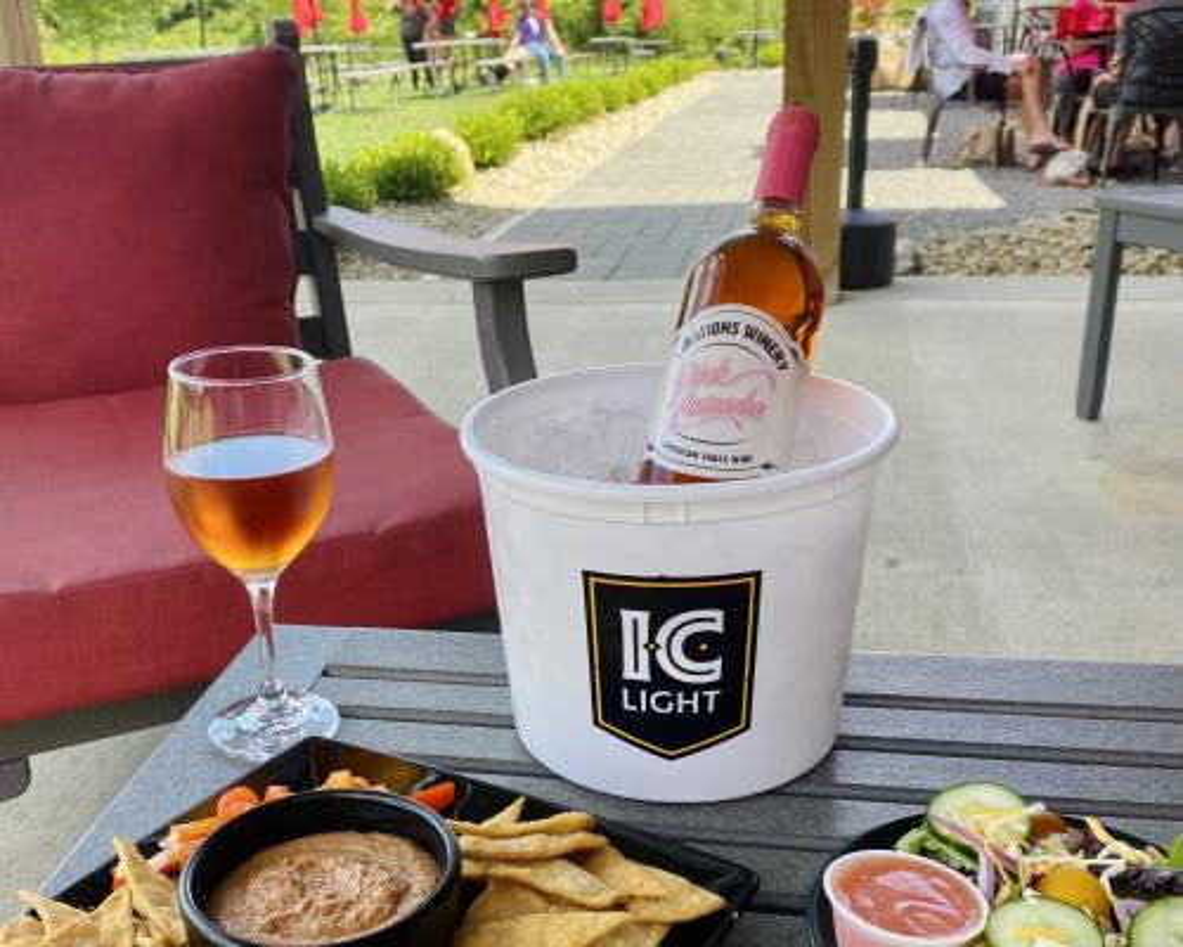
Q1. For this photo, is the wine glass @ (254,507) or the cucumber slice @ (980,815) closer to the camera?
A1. When the wine glass @ (254,507) and the cucumber slice @ (980,815) are compared by distance to the camera, the closer is the cucumber slice.

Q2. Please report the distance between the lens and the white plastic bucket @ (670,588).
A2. From the look of it, the white plastic bucket @ (670,588) is 878 mm from the camera.

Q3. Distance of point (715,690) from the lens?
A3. Seen from the camera, point (715,690) lies at a depth of 906 mm.

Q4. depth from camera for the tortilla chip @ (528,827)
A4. The image puts the tortilla chip @ (528,827) at a depth of 850 mm.

